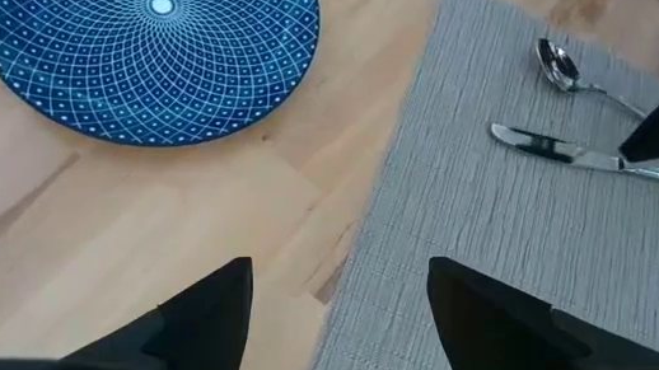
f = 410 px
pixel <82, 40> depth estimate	10.4 inches
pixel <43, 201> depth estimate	9.2 inches
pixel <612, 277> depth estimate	12.7 inches
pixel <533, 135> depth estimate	13.6 inches
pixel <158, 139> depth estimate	9.6 inches
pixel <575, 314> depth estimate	11.9 inches
